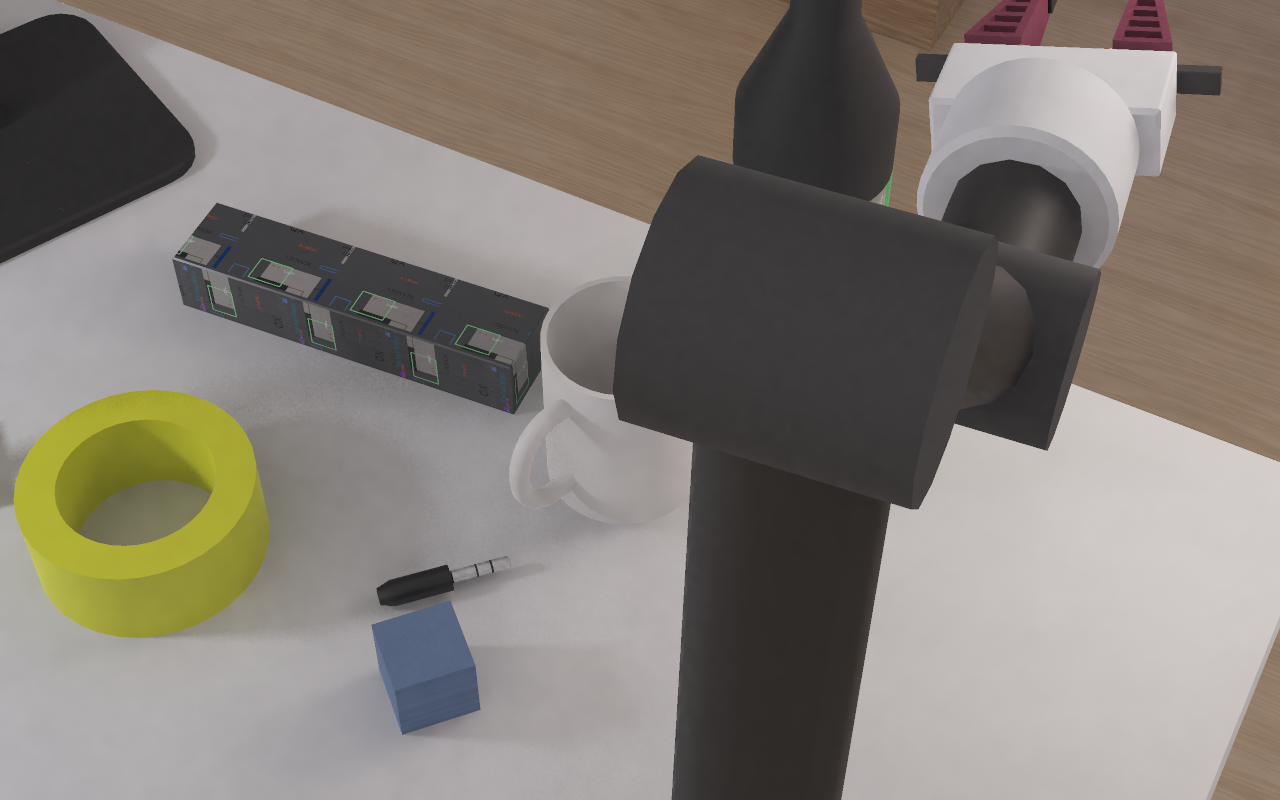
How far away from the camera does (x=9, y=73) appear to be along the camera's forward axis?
1.240 metres

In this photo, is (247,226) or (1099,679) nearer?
(1099,679)

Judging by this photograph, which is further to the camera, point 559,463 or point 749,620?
point 559,463

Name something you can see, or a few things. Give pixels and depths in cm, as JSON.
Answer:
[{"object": "box", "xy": [363, 306], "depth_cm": 108.2}, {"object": "mug", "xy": [588, 426], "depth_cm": 98.4}]

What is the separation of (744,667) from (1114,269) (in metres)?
1.899

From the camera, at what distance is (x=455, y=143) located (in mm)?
2471

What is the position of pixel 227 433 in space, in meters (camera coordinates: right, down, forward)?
(-0.200, 0.016, 1.013)

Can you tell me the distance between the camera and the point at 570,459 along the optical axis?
3.325ft

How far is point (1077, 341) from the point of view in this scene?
67.8 cm

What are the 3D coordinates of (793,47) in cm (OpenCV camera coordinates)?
(6.8, -15.5, 92.0)

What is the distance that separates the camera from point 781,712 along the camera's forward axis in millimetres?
530

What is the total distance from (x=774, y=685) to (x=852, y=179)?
0.467 metres

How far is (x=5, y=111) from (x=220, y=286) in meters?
0.215

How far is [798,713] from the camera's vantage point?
0.532 meters

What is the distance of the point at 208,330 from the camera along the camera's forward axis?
112.1 centimetres

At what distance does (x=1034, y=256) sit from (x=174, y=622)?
49.0 cm

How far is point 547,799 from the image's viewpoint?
36.95 inches

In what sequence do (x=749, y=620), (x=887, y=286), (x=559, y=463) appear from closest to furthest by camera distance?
(x=887, y=286) → (x=749, y=620) → (x=559, y=463)
